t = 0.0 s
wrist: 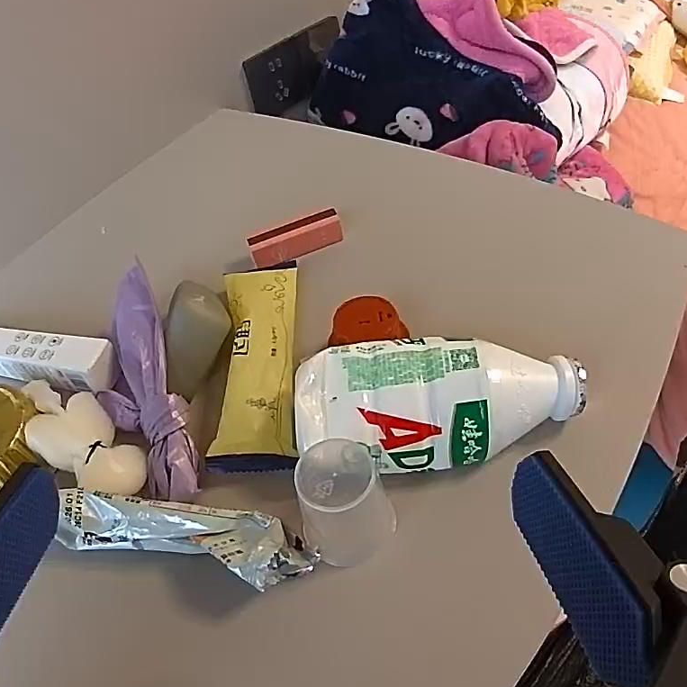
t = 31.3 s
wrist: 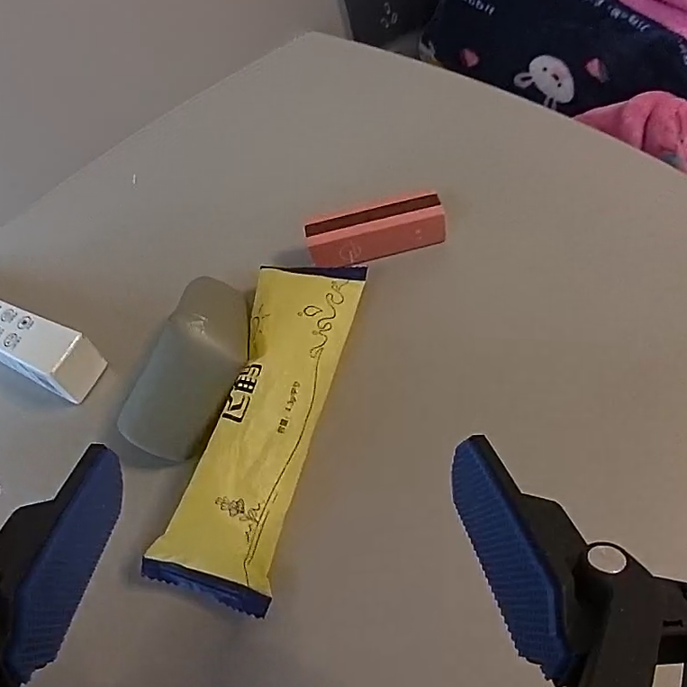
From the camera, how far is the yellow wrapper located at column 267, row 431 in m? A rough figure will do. 0.19 m
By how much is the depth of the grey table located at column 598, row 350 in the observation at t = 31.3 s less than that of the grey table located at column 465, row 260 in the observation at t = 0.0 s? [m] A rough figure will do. 0.15 m
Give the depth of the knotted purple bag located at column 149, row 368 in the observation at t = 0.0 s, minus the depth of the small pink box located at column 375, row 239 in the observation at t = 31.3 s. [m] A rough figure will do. 0.04 m
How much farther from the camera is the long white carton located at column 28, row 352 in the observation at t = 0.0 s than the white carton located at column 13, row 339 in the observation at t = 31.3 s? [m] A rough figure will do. 0.08 m
